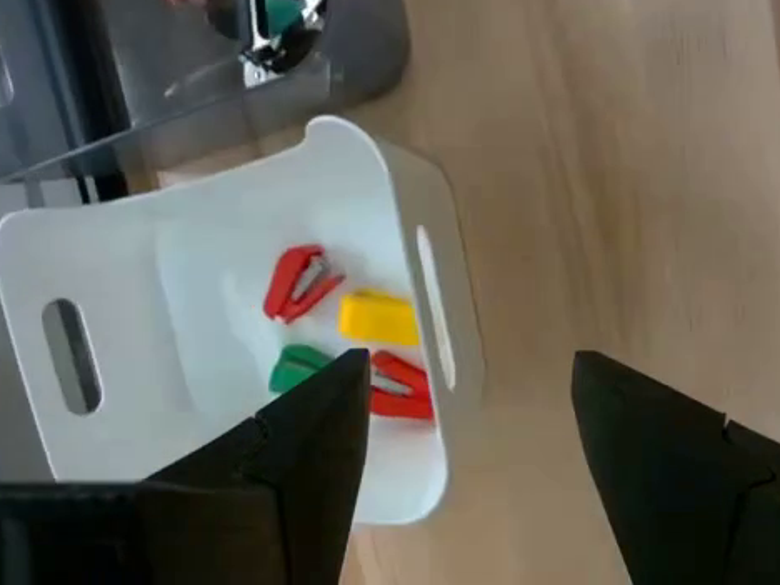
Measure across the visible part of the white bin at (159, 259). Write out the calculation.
Physical size ≈ 20.4 cm
Edges: (34, 412), (469, 291)
Size in pixels = sqrt((469 - 34)^2 + (412 - 291)^2) = 452 px
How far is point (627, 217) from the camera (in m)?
0.214
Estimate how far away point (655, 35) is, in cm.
19.9
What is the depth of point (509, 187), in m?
0.228
